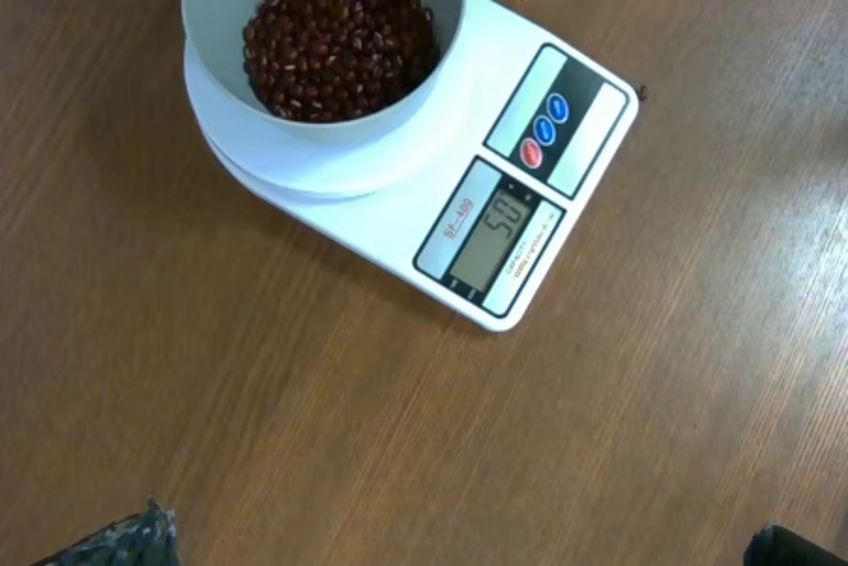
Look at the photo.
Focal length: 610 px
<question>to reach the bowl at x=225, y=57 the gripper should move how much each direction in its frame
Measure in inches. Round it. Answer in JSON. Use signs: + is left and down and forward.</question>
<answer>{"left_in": 4, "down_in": -3, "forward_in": 9}</answer>
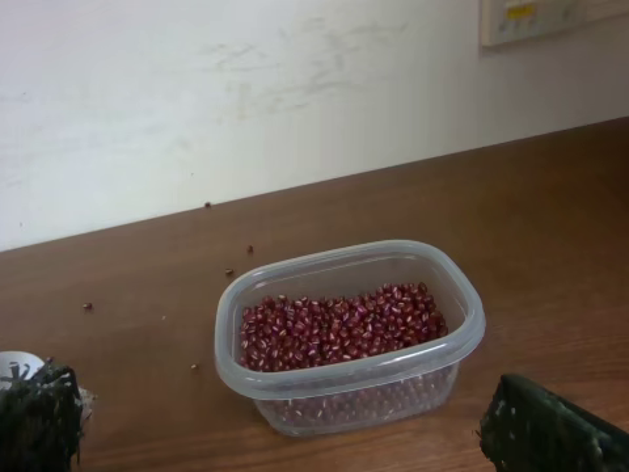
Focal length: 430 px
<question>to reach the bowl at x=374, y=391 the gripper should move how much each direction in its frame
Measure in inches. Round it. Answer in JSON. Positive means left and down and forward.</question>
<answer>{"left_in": -2, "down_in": 4, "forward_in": 4}</answer>
